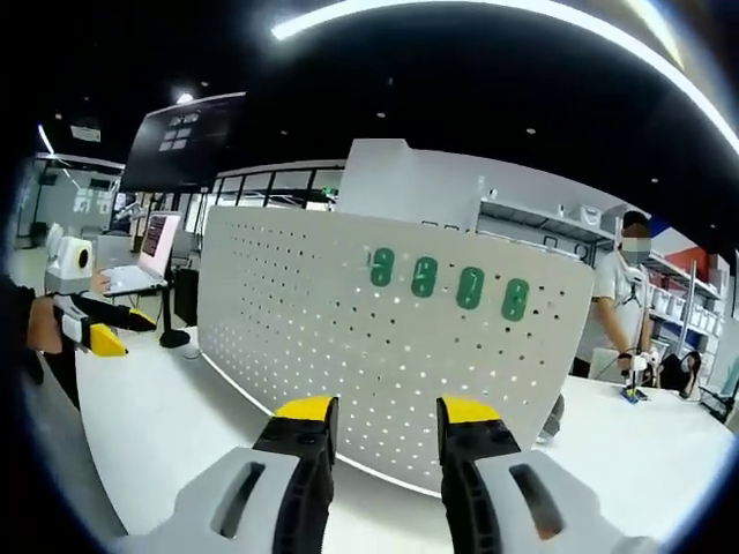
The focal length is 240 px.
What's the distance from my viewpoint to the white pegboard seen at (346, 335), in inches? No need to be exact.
12 inches
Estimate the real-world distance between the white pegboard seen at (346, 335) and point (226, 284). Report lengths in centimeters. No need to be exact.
29 centimeters
